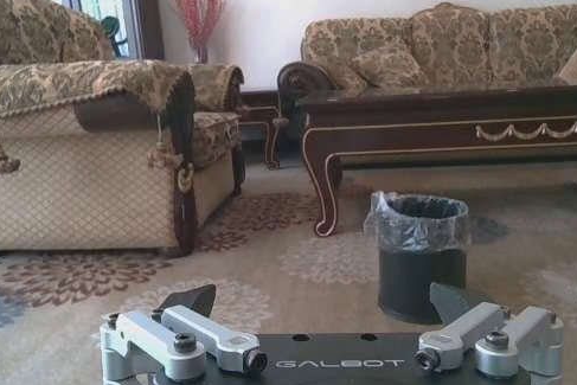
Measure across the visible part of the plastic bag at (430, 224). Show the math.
Physical span ≈ 26.0 cm
Edges: (365, 220), (468, 227)
Span in the image = sqrt((468 - 365)^2 + (227 - 220)^2) = 103 px
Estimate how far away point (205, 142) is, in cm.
175.6
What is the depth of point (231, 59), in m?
3.617
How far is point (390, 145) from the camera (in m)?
1.658
